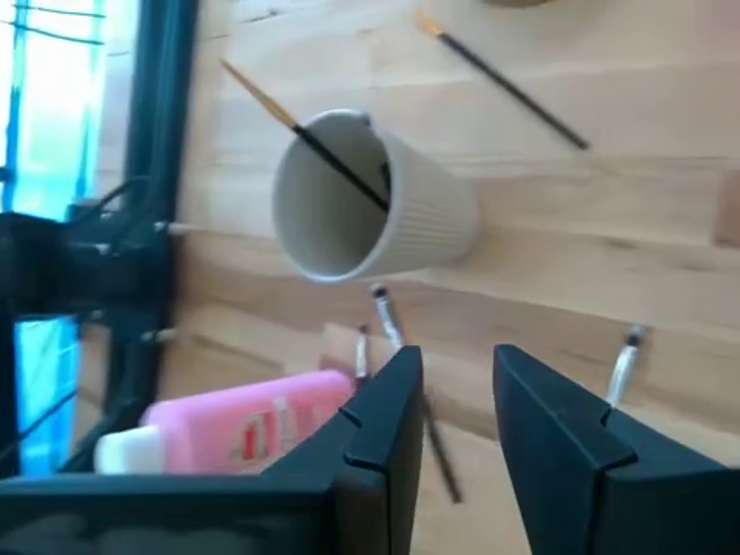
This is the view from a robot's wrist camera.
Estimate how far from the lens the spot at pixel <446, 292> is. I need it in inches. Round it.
Approximately 13 in.
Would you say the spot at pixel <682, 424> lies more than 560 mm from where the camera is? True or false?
False.
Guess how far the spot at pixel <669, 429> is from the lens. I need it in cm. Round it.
Approximately 24 cm.
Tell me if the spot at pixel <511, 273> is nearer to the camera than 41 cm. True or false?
True.
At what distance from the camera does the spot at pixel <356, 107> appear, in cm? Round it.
Approximately 38 cm.
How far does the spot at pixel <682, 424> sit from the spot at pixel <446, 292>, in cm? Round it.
Approximately 15 cm.
